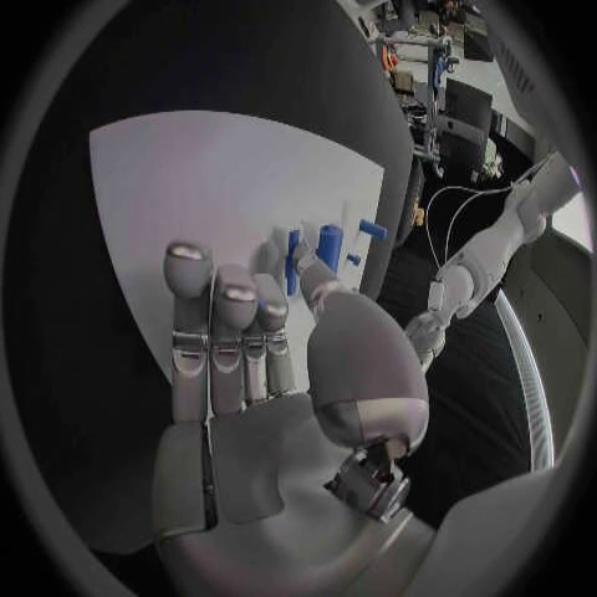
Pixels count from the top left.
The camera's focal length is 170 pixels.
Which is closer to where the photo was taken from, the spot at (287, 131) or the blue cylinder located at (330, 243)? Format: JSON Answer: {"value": "spot at (287, 131)"}
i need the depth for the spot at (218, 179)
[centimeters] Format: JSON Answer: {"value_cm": 9}
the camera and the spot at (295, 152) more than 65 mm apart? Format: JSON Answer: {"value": true}
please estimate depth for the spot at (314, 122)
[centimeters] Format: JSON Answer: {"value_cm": 12}
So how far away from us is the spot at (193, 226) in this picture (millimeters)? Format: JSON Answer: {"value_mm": 85}
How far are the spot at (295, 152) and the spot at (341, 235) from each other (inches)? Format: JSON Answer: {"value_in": 3}
